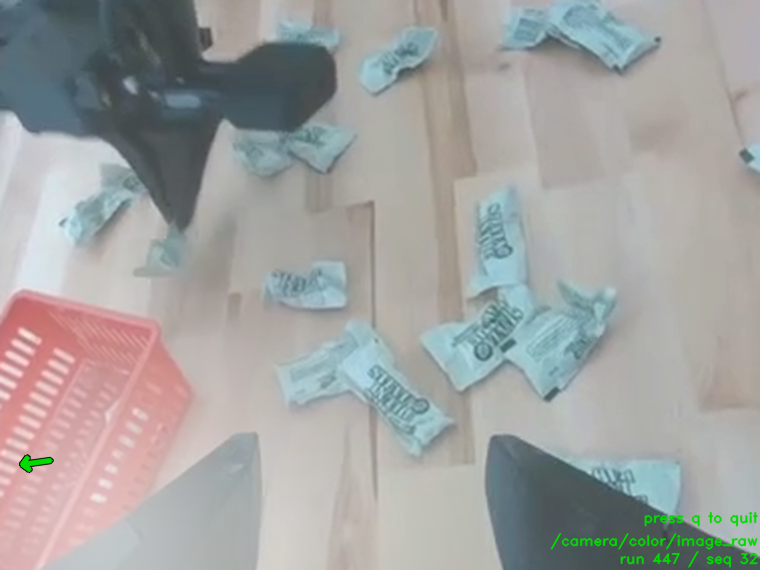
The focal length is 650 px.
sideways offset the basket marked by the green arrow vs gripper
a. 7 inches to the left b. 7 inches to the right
a
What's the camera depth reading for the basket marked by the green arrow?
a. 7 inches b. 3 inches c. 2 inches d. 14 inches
d
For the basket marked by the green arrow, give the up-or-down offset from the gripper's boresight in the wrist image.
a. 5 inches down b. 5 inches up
a
